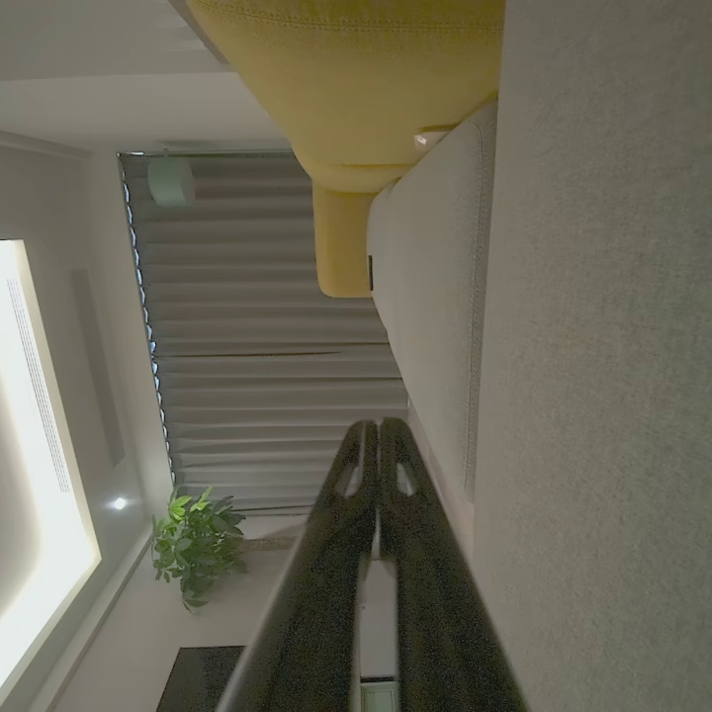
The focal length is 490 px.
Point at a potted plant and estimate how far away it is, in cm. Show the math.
Location: (199, 537)
Edges: (156, 578), (235, 511)
Apparent span = sqrt((235 - 156)**2 + (578 - 511)**2) = 104 px
Physical span ~ 73.5 cm
Distance = focal length * physical span / apparent span = 490 * 73.5 / 104 = 346.3 cm
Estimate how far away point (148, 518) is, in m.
4.492
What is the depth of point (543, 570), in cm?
27.9
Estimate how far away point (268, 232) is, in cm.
372.1
